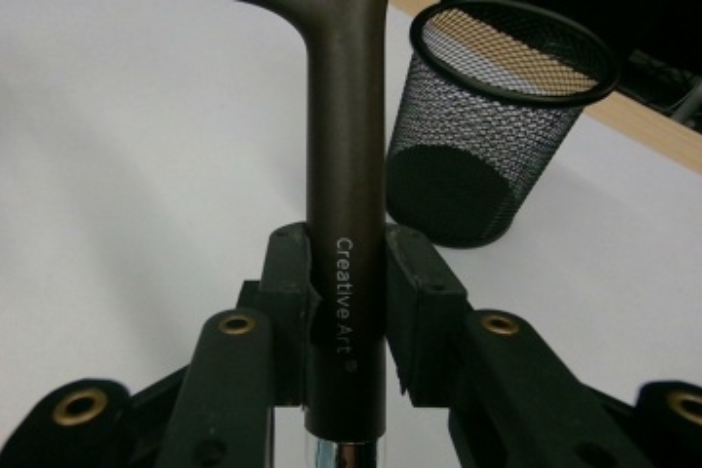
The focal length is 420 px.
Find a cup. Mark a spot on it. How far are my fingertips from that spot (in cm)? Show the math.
Where the fingertips would meet: at (342, 266), depth ≈ 11.2 cm
Cup: at (498, 125), depth ≈ 17.5 cm
Forward = object depth − fingertip depth = 17.5 − 11.2 = 6.3 cm
Right of the fingertips ≈ 7.0 cm
Down from the fingertips ≈ -5.3 cm
Straight-line distance = √(forward² + right² + down²) = √(6.3² + 7.0² + (-5.3)²) = 10.8 cm
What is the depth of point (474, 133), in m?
0.182
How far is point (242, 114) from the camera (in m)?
0.303
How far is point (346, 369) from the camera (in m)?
0.082
